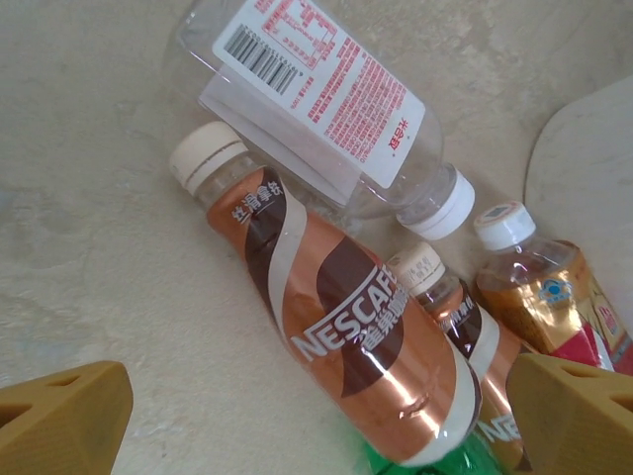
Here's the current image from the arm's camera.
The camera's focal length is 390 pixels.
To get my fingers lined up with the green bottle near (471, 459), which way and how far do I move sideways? 0.071 m right
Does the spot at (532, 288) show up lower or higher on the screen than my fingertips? higher
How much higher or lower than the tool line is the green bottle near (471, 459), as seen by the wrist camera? 0.096 m down
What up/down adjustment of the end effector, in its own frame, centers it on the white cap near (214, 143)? 0.037 m up
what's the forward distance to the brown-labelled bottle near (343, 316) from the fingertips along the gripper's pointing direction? 0.047 m
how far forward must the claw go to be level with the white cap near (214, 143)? 0.085 m
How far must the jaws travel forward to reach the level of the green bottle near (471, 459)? 0.042 m
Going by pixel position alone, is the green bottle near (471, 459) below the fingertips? yes
